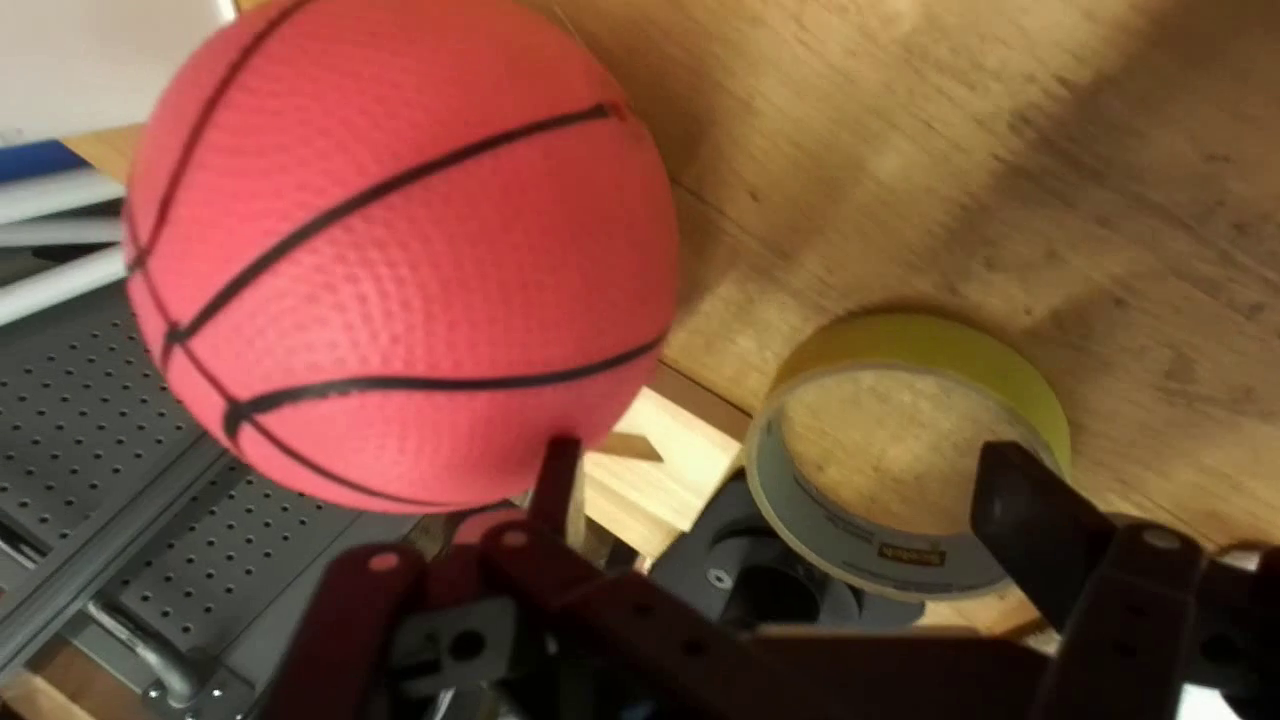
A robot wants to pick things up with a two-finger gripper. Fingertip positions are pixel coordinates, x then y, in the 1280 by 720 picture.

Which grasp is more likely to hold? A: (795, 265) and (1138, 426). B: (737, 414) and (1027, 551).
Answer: B

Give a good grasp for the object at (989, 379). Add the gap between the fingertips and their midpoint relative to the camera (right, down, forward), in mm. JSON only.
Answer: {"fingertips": [[839, 314], [984, 564]], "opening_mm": 90, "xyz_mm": [76, 23, 205]}

